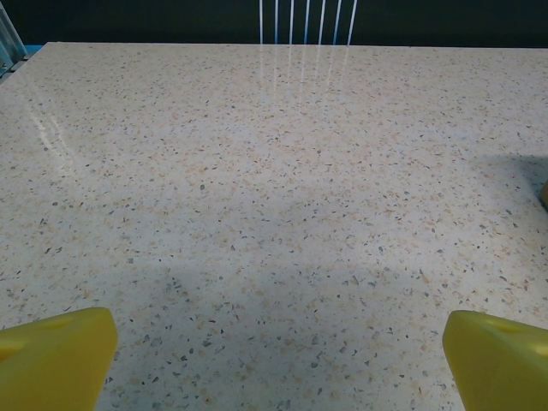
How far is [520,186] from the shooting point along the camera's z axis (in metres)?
0.242

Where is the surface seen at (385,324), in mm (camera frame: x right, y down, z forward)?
(58, 61, 171)

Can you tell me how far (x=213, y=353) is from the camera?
0.527ft

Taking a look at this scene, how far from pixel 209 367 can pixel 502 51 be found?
46.8cm

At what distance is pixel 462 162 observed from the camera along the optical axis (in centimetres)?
25.9

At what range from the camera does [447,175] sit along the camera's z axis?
0.248 meters

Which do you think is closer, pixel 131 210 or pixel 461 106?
pixel 131 210

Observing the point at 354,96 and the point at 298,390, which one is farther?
the point at 354,96

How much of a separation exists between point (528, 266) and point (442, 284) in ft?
0.188

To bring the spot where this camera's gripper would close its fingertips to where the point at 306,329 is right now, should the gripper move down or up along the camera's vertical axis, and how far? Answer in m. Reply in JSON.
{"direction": "down", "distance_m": 0.029}

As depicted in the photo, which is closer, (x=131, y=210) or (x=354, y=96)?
(x=131, y=210)

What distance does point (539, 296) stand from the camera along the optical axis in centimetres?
18.3

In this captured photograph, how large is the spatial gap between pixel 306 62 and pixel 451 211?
0.235 m

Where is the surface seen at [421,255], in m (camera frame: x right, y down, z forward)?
(0.089, 0.030, 0.200)

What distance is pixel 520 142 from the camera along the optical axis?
277 mm

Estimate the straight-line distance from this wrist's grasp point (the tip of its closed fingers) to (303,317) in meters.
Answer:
0.085

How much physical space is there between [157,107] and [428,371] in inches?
11.33

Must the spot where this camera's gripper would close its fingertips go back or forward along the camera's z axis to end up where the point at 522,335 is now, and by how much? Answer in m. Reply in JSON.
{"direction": "back", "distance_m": 0.020}

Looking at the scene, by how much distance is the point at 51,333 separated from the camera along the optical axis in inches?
2.93

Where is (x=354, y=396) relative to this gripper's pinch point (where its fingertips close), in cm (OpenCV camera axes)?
(3.5, 5.2, 5.6)

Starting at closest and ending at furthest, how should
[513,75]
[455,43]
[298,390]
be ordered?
[298,390]
[513,75]
[455,43]

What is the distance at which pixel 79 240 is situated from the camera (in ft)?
0.670

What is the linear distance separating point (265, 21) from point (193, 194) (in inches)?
10.93

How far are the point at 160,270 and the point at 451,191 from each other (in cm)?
20.3

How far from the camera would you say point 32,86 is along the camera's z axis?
1.071ft

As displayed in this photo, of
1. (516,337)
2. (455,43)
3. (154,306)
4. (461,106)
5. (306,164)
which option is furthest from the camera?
(455,43)

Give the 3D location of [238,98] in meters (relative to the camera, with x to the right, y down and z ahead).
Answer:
(-0.034, -0.102, 0.317)
